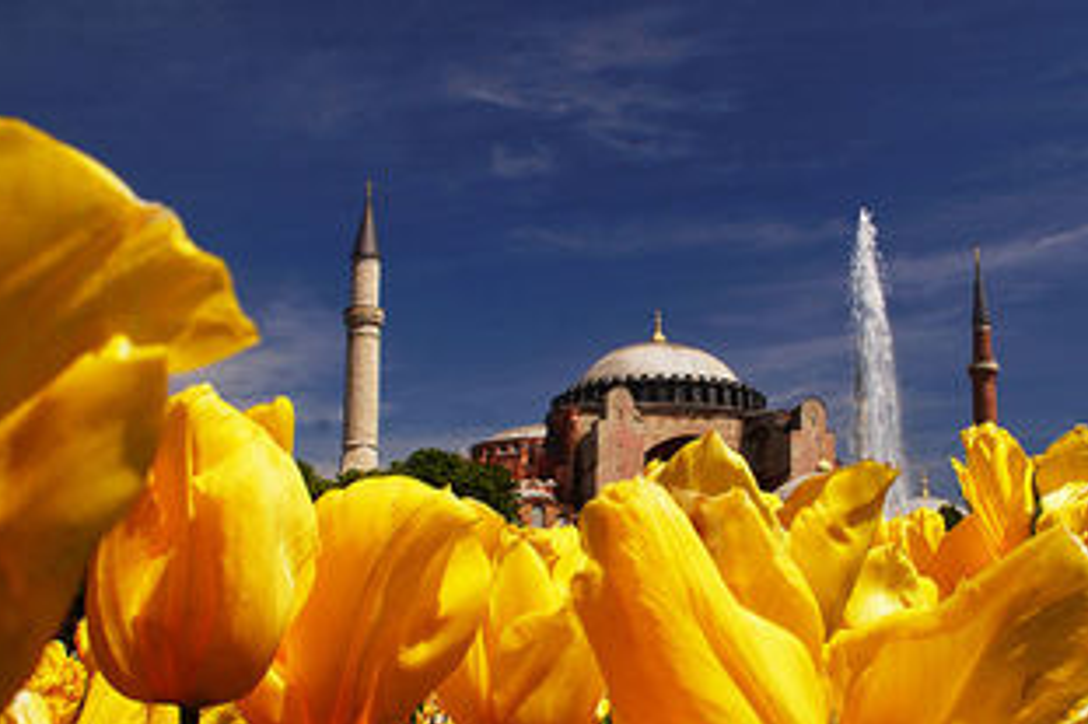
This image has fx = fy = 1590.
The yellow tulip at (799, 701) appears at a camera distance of 317 mm.
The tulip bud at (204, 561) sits 319 mm from the camera.
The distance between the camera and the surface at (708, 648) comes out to 317 mm.
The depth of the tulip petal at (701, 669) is 317 mm.
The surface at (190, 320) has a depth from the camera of 309 mm.
